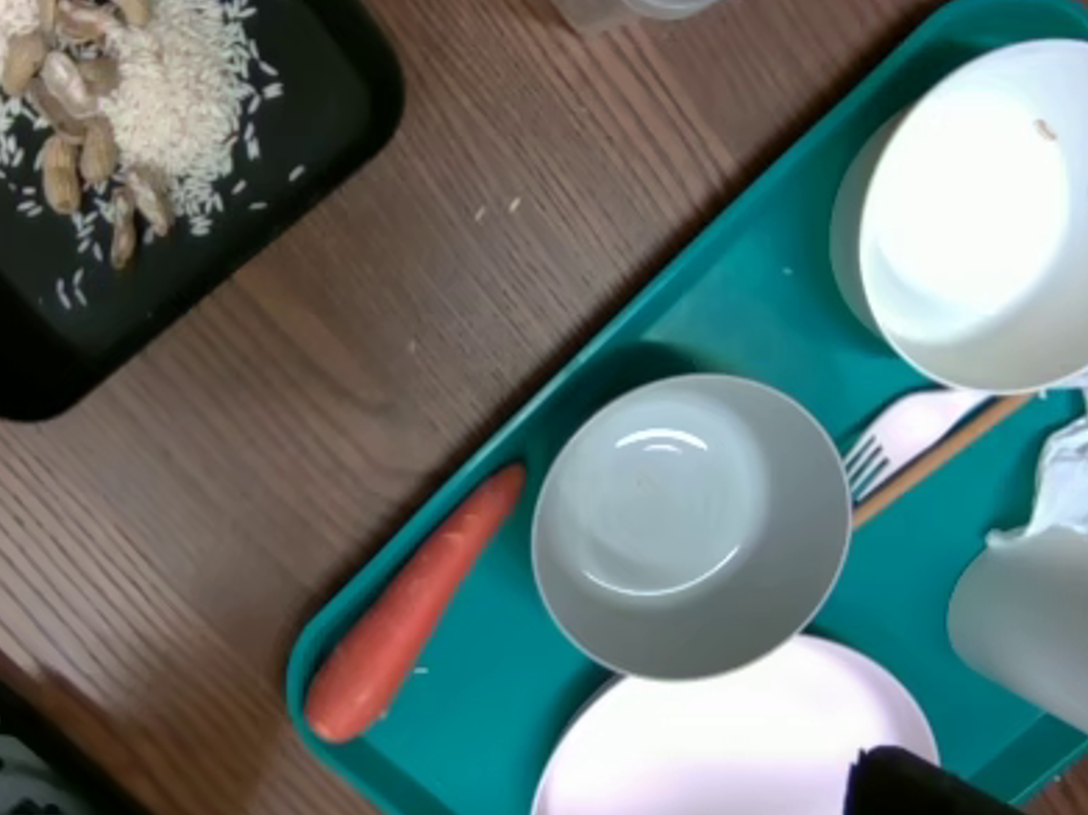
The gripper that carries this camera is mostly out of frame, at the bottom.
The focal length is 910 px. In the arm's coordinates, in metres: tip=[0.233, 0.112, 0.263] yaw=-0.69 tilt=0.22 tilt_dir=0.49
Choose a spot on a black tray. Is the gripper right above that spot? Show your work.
Black tray: pixel (29, 351)
Going straight down, the gripper lands at: (357, 374)
Error right in the image ≈ -0.126 m
Error up in the image ≈ 0.009 m
Image right, in the arm's axes = (cos(yaw), sin(yaw)) = (cos(-0.69), sin(-0.69)) = (0.771, -0.637)
Image up, in the arm's axes = (-sin(yaw), cos(yaw)) = (0.637, 0.771)
Move = error right * image right + error up * image up = -0.126 * (0.771, -0.637) + 0.009 * (0.637, 0.771) = (-0.091, 0.087) m
Goal = tip + move = (0.233, 0.112) + (-0.091, 0.087) = (0.142, 0.199) m
Length of the move = sqrt((-0.091)^2 + 0.087^2) = 0.126 m
Lined up (within 0.02 m)? 0.126 >= 0.02, so no
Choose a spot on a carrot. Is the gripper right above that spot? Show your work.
Carrot: pixel (368, 666)
Going straight down, the gripper lands at: (357, 374)
Error right in the image ≈ 0.003 m
Error up in the image ≈ -0.112 m
Image right, in the arm's axes = (cos(yaw), sin(yaw)) = (cos(-0.69), sin(-0.69)) = (0.771, -0.637)
Image up, in the arm's axes = (-sin(yaw), cos(yaw)) = (0.637, 0.771)
Move = error right * image right + error up * image up = 0.003 * (0.771, -0.637) + (-0.112) * (0.637, 0.771) = (-0.069, -0.088) m
Goal = tip + move = (0.233, 0.112) + (-0.069, -0.088) = (0.164, 0.024) m
Length of the move = sqrt((-0.069)^2 + (-0.088)^2) = 0.112 m
Lined up (within 0.02 m)? 0.112 >= 0.02, so no
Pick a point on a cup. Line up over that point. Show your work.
Cup: pixel (1072, 627)
Going straight down, the gripper lands at: (357, 374)
Error right in the image ≈ 0.273 m
Error up in the image ≈ -0.087 m
Image right, in the arm's axes = (cos(yaw), sin(yaw)) = (cos(-0.69), sin(-0.69)) = (0.771, -0.637)
Image up, in the arm's axes = (-sin(yaw), cos(yaw)) = (0.637, 0.771)
Move = error right * image right + error up * image up = 0.273 * (0.771, -0.637) + (-0.087) * (0.637, 0.771) = (0.155, -0.241) m
Goal = tip + move = (0.233, 0.112) + (0.155, -0.241) = (0.388, -0.129) m
Length of the move = sqrt(0.155^2 + (-0.241)^2) = 0.287 m
Already lined up (within 0.02 m)? 0.287 >= 0.02, so no
